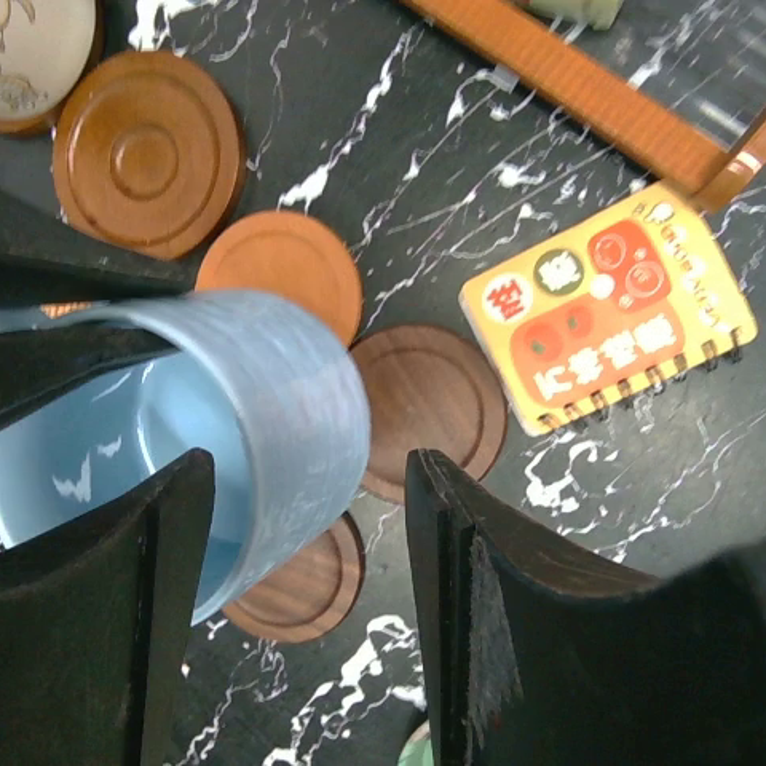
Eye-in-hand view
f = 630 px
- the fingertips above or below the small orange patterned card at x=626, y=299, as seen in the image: Below
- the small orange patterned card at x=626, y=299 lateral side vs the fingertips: Right
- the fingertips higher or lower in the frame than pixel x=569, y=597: Higher
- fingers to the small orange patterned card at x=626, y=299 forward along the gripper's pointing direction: 12.2 cm
